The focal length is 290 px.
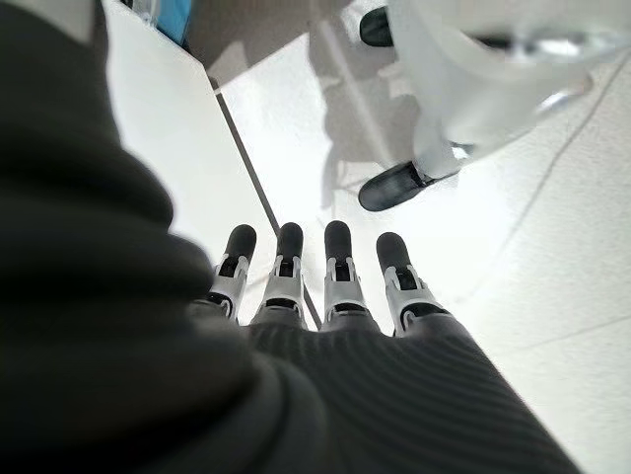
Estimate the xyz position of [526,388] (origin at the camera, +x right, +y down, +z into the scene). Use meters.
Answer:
(0.376, 0.238, 0.462)

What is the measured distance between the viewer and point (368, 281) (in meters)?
0.529

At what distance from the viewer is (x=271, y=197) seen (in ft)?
1.862

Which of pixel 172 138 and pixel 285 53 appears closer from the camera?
pixel 172 138

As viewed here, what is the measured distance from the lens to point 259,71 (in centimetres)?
57.0

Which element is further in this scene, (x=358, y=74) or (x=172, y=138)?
(x=358, y=74)

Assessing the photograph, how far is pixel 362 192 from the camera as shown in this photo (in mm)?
512

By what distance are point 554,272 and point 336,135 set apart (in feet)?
1.345

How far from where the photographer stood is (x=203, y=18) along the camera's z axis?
23.56 inches

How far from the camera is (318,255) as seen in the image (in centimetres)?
54.7

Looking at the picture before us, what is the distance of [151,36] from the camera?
15.94 inches

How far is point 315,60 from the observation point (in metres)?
0.540

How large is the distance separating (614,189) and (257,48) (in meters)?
0.629

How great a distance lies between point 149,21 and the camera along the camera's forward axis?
396 millimetres

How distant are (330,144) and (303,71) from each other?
149 millimetres

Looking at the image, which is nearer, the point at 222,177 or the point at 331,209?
the point at 222,177

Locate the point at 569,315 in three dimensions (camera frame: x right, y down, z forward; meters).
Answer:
(0.426, 0.117, 0.444)

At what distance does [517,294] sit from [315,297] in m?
0.322

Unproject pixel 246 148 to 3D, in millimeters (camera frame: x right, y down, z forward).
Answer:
(-87, -179, 578)

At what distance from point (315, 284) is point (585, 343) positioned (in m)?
0.424

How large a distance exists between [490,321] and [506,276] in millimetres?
76
